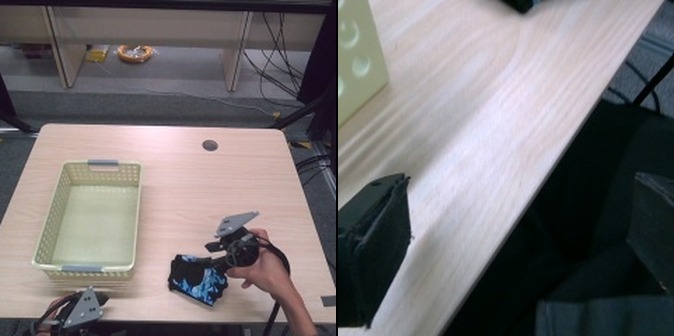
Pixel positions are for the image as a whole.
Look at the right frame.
* **pixel (505, 307) or pixel (552, 37) farther away:** pixel (505, 307)
* **sensor-to-pixel (373, 279) distance:** 2.8in
* **camera proximity pixel (470, 30) vs pixel (660, 209):** pixel (660, 209)
